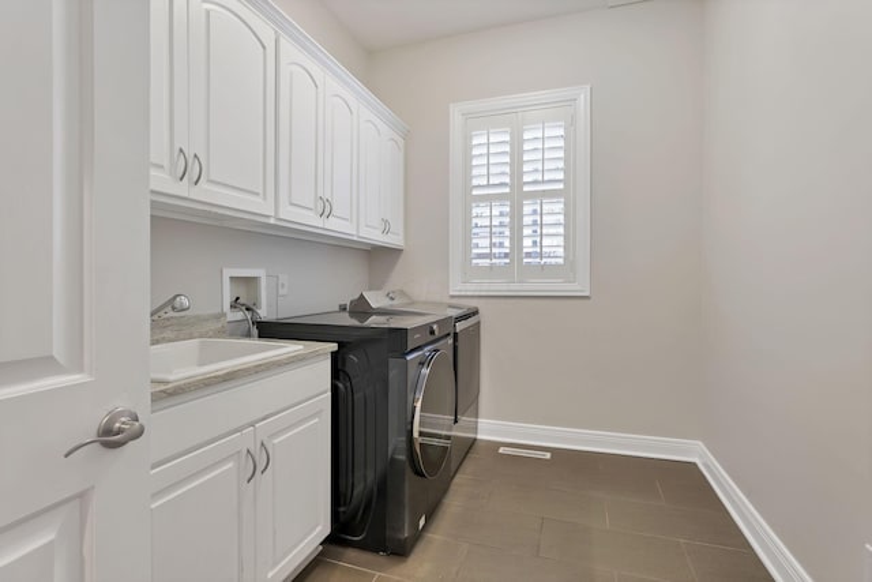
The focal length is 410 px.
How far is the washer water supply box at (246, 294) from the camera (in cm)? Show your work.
Edge pixels: (239, 268), (239, 319)
True span: about 24.2 cm
Span in the image = 319 - 268 = 51 px
Distance = focal length * true span / span in the image = 410 * 24.2 / 51 = 194.5 cm
